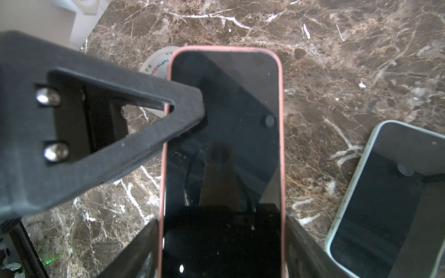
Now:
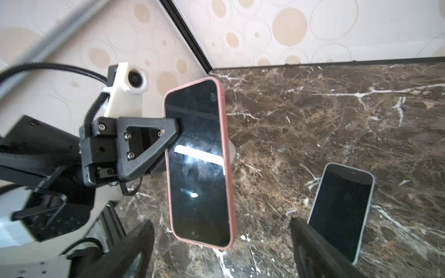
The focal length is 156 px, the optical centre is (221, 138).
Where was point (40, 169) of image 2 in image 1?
moved
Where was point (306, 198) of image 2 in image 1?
[332, 181]
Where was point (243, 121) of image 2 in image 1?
[220, 31]
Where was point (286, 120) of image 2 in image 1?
[303, 32]
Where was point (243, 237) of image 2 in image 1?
hidden
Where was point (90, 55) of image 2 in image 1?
out of view
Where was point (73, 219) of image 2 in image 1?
moved
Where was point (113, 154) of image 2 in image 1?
moved
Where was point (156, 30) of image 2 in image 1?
out of view
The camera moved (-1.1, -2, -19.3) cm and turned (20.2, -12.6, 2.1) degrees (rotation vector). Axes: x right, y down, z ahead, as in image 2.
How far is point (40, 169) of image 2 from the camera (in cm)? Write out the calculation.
Match in image 1: it moved, so can't triangulate
Depth ≈ 18.1 cm
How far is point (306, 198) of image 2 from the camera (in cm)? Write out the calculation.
Match in image 1: (332, 181)
Lens distortion: small
Without the rotation = (332, 181) rotated by (-20.2, 12.6, -2.1) degrees = (433, 264)
Parallax in x = 433 - 306 = 127 px
Pixels from centre = 433 - 221 = 212 px
Depth = (focal length · move right - pixels from centre · move ahead) / parallax = (156 · (-1.1) - 212 · (-19.3)) / 127 = (-171.6 - (-4091.6)) / 127 = 3920 / 127 = 30.9 cm
